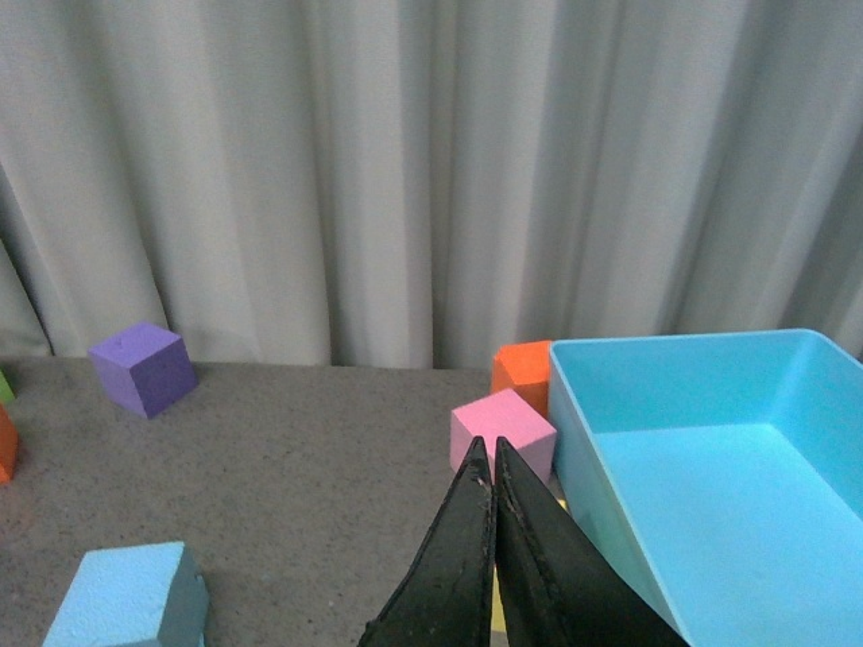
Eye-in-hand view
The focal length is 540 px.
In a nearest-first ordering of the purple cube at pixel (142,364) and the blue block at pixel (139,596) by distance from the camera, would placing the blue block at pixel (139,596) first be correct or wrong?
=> correct
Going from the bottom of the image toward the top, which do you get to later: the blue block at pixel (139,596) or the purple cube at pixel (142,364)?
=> the purple cube
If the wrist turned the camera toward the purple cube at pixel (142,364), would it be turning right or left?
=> left
